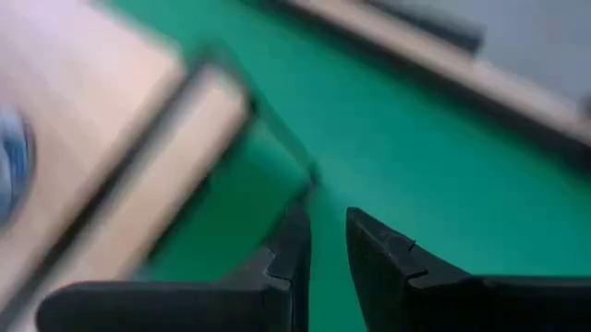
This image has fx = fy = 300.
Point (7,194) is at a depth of 33.1 cm.
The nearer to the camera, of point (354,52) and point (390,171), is point (390,171).
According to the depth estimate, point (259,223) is 26.7 cm from the camera.
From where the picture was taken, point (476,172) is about 23.7 cm away.
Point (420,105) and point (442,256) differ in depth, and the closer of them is point (442,256).
